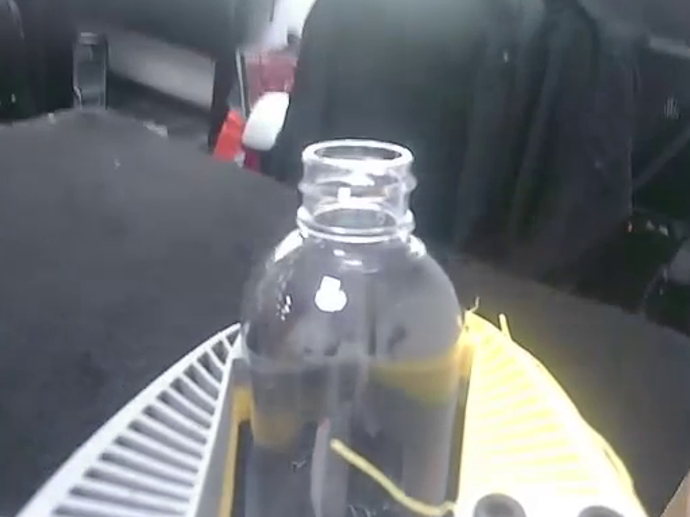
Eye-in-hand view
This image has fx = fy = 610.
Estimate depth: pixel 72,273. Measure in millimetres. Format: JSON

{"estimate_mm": 381}

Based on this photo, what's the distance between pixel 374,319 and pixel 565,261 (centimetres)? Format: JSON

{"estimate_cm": 57.2}

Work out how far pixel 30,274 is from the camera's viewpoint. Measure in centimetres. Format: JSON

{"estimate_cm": 37.2}

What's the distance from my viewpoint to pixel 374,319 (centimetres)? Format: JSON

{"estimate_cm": 10.2}

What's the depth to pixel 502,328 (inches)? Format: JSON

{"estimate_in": 16.6}

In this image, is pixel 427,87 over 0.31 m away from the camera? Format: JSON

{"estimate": true}

